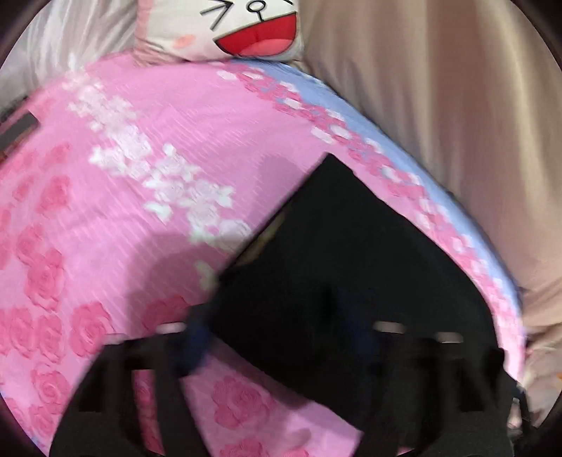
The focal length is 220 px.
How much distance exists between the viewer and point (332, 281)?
0.131 meters

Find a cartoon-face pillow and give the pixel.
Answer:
(239, 27)

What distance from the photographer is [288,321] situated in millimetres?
108

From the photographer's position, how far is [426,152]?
349 mm

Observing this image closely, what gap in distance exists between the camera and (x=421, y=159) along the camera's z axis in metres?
0.370

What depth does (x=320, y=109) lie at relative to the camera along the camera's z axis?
0.329m

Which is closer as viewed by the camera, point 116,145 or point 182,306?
point 182,306

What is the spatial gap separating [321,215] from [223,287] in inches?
3.38

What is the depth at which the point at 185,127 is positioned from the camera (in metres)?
0.180

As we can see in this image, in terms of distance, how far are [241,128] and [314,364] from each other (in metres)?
0.218

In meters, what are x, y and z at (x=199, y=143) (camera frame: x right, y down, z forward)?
(-0.072, -0.078, 0.176)

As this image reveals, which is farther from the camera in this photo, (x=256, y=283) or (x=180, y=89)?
(x=180, y=89)

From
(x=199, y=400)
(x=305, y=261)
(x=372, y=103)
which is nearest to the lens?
(x=199, y=400)

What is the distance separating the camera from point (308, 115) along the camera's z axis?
0.292m

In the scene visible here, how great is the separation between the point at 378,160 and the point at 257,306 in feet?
0.982

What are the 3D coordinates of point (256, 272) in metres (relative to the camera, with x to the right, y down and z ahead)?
(-0.013, 0.025, 0.122)

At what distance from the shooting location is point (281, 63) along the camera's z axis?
1.324 feet

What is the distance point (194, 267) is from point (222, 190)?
64 mm

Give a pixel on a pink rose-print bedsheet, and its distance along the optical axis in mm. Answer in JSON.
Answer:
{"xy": [123, 218], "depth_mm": 116}
